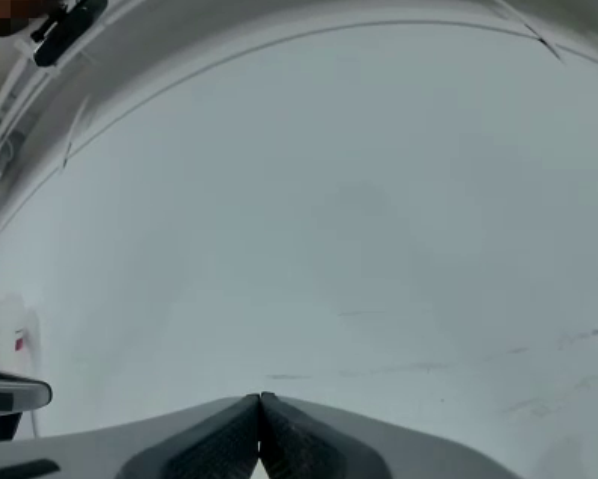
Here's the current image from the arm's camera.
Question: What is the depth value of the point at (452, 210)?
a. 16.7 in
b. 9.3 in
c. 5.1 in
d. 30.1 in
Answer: a

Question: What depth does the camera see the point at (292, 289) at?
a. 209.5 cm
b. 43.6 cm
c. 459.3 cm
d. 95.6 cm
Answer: b

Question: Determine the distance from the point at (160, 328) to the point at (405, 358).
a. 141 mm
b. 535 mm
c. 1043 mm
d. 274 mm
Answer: b

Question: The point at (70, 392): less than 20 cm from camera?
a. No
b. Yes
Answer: a

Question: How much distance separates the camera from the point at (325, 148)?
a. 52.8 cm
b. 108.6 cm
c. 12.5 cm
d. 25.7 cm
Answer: a

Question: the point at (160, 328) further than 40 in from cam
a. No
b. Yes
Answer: a

